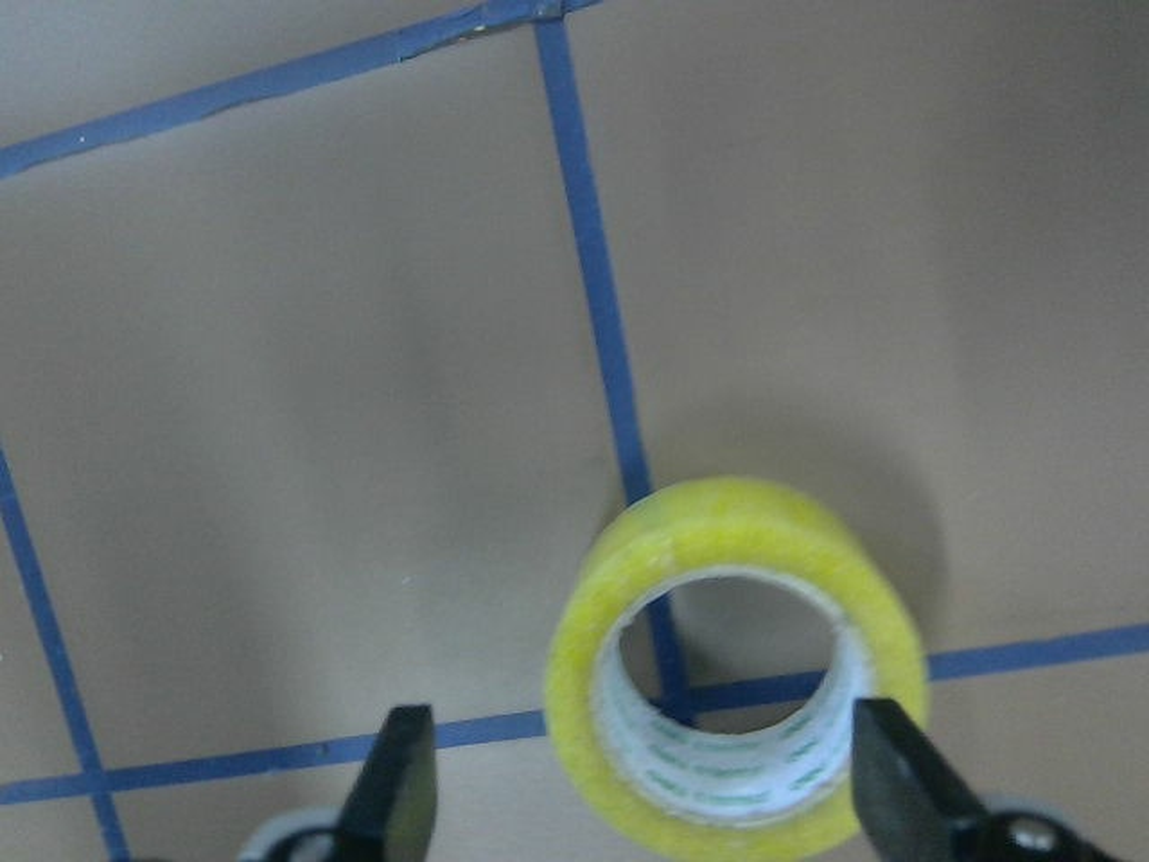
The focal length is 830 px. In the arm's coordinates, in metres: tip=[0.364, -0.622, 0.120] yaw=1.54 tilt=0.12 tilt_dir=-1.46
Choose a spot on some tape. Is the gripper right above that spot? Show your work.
Tape: at (692, 794)
Spot straight below the gripper: (656, 602)
Offset right in the picture ~ 0.010 m
Offset up in the picture ~ -0.068 m
Picture right, in the arm's axes = (cos(yaw), sin(yaw)) = (cos(1.54), sin(1.54)) = (0.031, 1.000)
Picture up, in the arm's axes = (-sin(yaw), cos(yaw)) = (-1.000, 0.031)
Move = offset right * picture right + offset up * picture up = 0.010 * (0.031, 1.000) + (-0.068) * (-1.000, 0.031) = (0.068, 0.008) m
Target = tip + move = (0.364, -0.622) + (0.068, 0.008) = (0.432, -0.614) m
Length of the move = sqrt(0.068**2 + 0.008**2) = 0.068 m
Lined up (within 0.02 m)? 0.068 >= 0.02, so no
